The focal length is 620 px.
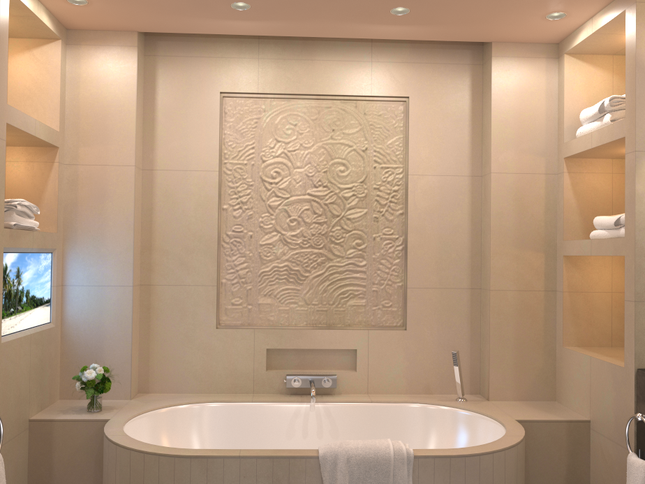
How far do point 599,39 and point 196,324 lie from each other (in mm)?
2577

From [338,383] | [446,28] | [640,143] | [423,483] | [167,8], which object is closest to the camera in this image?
[423,483]

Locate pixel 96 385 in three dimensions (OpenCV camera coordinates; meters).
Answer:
(-1.09, 0.69, 2.97)

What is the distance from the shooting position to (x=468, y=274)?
3.53 metres

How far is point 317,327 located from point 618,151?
1.82m

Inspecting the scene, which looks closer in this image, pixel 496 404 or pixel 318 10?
pixel 318 10

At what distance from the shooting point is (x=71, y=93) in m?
3.27

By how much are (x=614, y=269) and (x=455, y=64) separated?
4.68ft

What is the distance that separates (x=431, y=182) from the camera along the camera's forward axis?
353 centimetres

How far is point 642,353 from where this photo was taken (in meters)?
2.64

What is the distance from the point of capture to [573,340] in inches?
131

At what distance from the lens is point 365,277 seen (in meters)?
3.52

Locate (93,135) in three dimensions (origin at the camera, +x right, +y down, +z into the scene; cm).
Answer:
(-121, -57, 327)

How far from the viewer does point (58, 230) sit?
3.20 meters

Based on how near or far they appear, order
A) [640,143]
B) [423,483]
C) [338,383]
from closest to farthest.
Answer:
[423,483]
[640,143]
[338,383]

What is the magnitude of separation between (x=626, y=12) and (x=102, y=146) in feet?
8.57

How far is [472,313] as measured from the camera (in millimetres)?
3525

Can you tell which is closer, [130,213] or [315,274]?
[130,213]

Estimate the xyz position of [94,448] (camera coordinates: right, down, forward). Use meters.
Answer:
(-1.06, 0.96, 2.87)

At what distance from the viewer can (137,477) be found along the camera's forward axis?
244 centimetres

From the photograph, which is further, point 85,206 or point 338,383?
point 338,383

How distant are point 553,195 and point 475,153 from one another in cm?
48

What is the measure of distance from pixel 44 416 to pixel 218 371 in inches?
36.0
